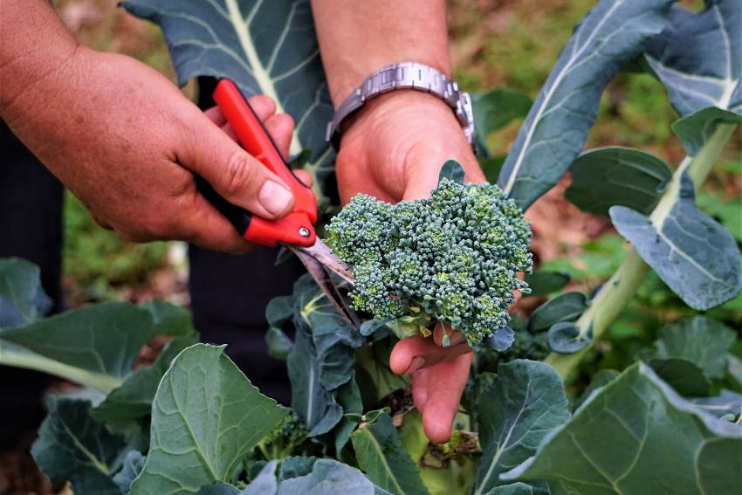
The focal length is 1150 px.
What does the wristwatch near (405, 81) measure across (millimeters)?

75 millimeters

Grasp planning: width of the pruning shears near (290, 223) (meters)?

0.05 meters

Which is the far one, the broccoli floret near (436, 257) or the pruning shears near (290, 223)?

the pruning shears

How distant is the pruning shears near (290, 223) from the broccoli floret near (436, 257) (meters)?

0.13 meters

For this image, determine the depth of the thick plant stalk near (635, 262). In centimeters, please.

68 centimeters

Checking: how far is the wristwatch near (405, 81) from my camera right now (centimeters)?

67 centimeters

